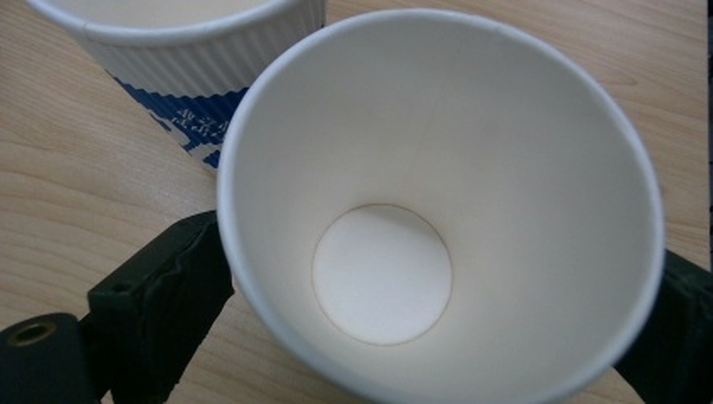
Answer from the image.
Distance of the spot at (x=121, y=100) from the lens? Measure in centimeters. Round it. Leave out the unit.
17
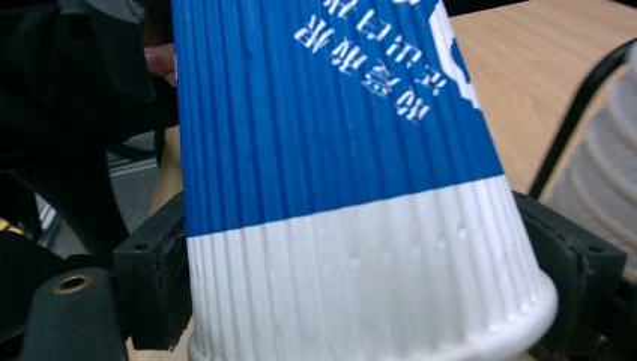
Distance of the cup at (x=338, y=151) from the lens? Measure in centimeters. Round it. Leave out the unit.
6
